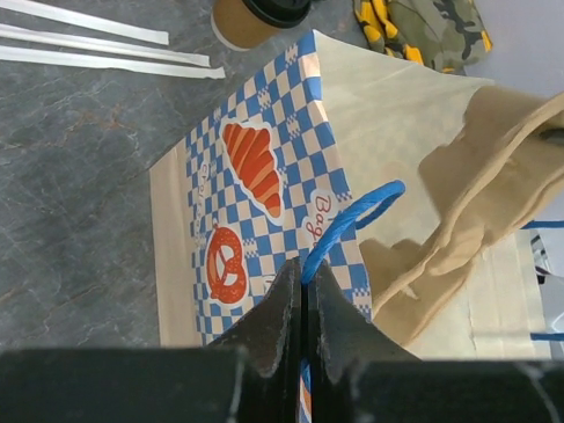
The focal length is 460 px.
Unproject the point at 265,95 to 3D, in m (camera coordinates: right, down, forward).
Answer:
(-0.009, -0.066, 0.261)

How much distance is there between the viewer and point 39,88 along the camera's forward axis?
41.1 centimetres

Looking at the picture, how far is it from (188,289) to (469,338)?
0.216m

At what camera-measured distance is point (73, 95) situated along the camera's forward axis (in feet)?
1.394

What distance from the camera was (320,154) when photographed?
0.735 feet

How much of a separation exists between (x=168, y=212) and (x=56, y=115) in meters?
0.133

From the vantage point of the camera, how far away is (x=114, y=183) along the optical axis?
0.431m

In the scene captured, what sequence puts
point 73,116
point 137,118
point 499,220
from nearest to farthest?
point 499,220 < point 73,116 < point 137,118

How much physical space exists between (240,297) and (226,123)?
0.114 metres

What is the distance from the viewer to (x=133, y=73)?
0.459 metres

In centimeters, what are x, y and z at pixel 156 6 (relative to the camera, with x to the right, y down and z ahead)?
(-13.2, -21.6, 48.6)

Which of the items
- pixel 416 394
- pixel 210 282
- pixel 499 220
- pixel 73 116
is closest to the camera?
pixel 416 394

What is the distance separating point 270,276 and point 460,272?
111 millimetres

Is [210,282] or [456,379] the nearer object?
[456,379]

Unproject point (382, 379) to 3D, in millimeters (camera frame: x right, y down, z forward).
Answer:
(7, 12, 32)

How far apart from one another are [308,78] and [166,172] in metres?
0.221

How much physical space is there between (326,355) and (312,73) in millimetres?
177

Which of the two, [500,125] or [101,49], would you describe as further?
[101,49]

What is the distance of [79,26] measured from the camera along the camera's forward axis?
0.437 m

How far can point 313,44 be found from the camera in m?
0.223

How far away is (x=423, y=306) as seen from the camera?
10.05 inches

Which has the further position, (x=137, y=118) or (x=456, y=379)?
(x=137, y=118)

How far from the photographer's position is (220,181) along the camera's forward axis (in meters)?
0.311
